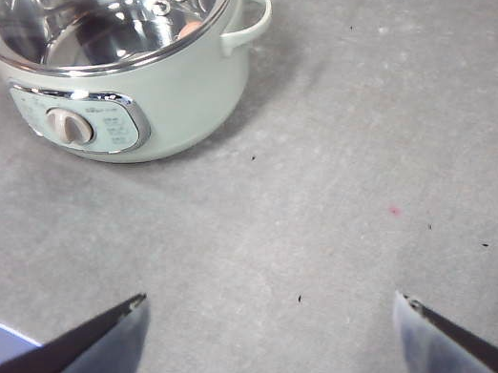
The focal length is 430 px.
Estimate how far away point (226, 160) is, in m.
0.46
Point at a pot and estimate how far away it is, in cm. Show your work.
Pixel: (150, 109)
Edges: (4, 79), (247, 79)
Size in pixels = 247 - 4 = 243 px
Actual size ≈ 21.8 cm
Depth = focal length × actual size / size in pixels = 430 × 21.8 / 243 = 38.6 cm
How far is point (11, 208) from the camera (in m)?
0.43
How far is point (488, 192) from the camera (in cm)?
43.5
